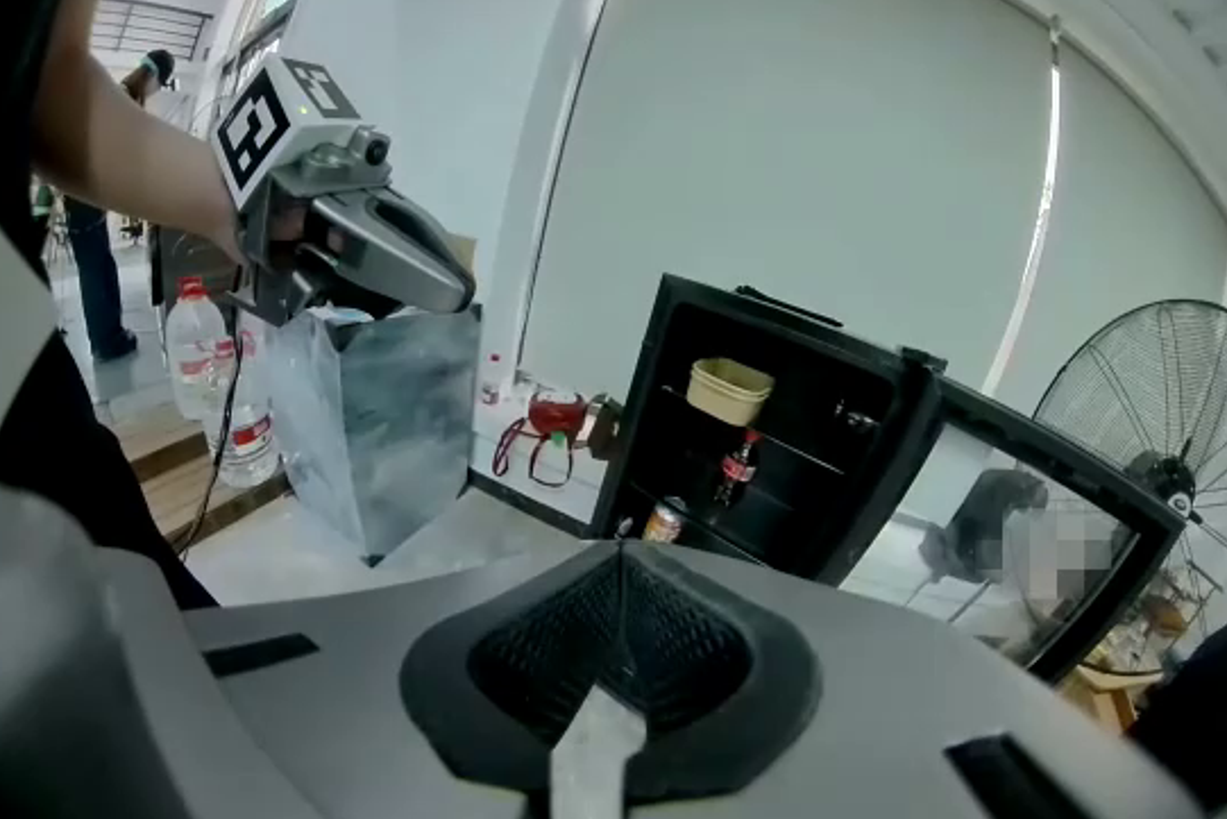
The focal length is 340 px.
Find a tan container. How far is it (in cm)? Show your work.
Position in the image: (729, 391)
Edges: (690, 376), (764, 405)
Span in the image = √((764 − 690)² + (405 − 376)²) = 79 px
Real span ≈ 11.8 cm
Distance from the camera = focal length × real span / span in the image = 340 × 11.8 / 79 = 50.8 cm
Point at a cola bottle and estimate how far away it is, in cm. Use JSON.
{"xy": [738, 468], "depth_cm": 61.5}
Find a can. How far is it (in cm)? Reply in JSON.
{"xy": [665, 522], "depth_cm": 64.3}
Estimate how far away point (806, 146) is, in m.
0.96
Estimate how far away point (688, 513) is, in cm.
64.0
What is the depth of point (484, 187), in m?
1.05
